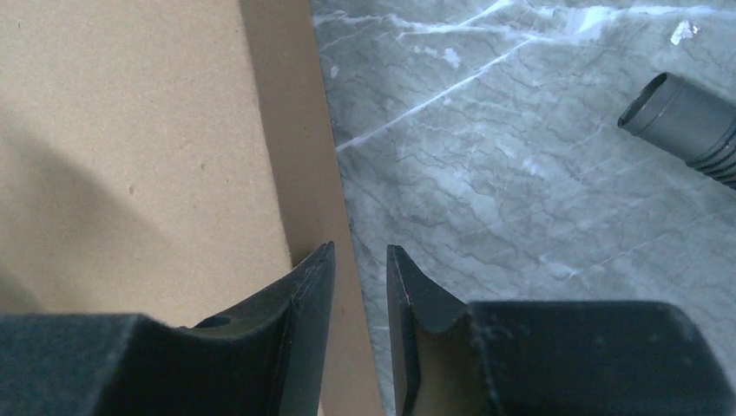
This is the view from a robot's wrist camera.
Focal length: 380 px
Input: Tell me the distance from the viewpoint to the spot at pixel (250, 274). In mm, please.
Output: 129 mm.
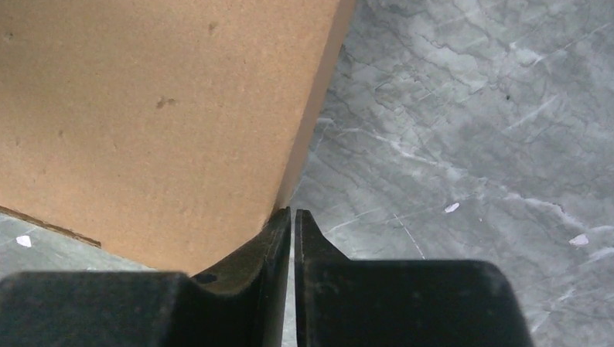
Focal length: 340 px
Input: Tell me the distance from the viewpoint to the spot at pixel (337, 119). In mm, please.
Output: 176 mm.
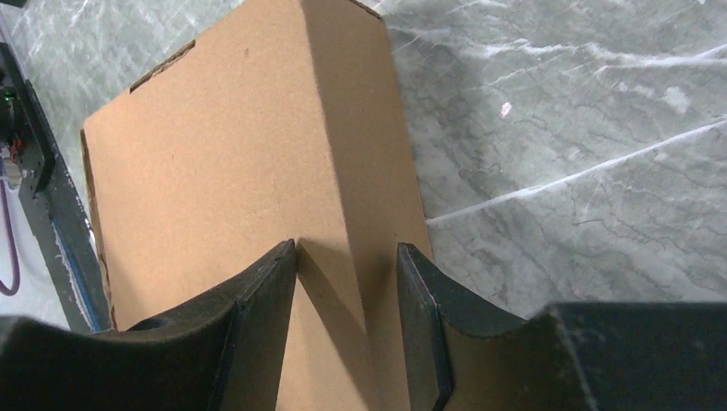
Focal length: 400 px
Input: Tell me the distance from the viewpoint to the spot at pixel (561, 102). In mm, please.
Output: 148 mm.
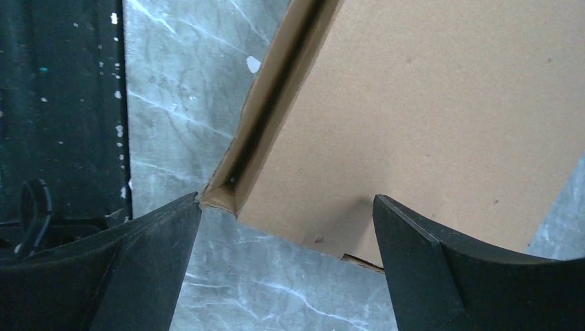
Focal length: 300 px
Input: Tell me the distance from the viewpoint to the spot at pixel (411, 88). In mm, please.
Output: 147 mm.
